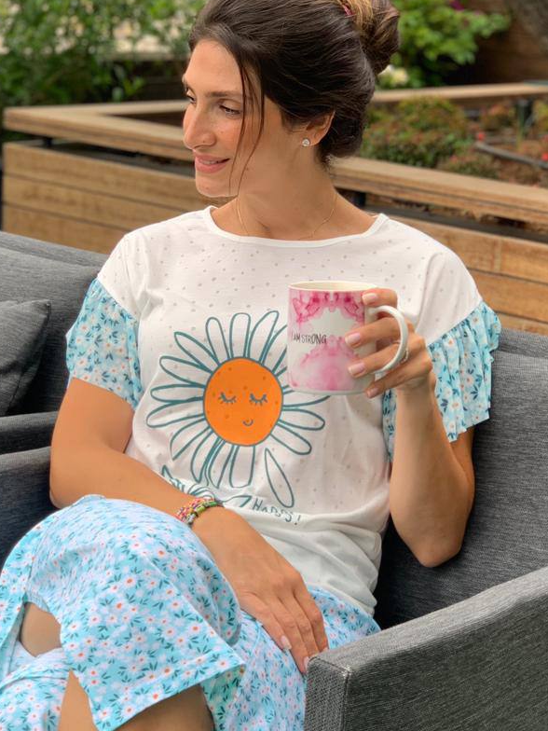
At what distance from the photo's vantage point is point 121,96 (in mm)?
5646

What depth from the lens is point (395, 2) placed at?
6.71 meters

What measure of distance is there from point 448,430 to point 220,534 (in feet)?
0.99

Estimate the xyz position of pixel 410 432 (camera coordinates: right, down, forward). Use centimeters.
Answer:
(15, 7, 166)

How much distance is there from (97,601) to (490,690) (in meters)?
0.40

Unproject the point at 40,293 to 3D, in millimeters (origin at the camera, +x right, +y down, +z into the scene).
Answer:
(-357, -110, 2301)

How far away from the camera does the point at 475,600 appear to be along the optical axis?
4.94ft

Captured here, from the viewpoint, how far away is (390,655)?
52.9 inches

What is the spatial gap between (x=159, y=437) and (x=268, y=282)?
9.2 inches

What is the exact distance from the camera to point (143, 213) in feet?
13.6

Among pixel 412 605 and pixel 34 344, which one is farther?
pixel 34 344

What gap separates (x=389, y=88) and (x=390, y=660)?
17.2ft

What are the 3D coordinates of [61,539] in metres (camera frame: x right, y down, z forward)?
(-0.22, 0.18, 1.54)

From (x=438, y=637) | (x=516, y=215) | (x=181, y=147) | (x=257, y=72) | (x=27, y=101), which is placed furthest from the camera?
(x=27, y=101)

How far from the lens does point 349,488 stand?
70.8 inches

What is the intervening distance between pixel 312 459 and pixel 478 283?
1.70m

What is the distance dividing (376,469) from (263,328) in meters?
0.22

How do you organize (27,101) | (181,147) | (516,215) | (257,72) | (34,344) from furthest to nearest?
(27,101), (181,147), (516,215), (34,344), (257,72)

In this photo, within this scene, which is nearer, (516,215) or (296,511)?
(296,511)

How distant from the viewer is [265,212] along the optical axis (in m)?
1.87

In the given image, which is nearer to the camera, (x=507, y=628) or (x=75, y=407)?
(x=507, y=628)

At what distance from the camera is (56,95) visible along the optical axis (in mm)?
5450

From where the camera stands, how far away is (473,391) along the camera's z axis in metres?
1.80
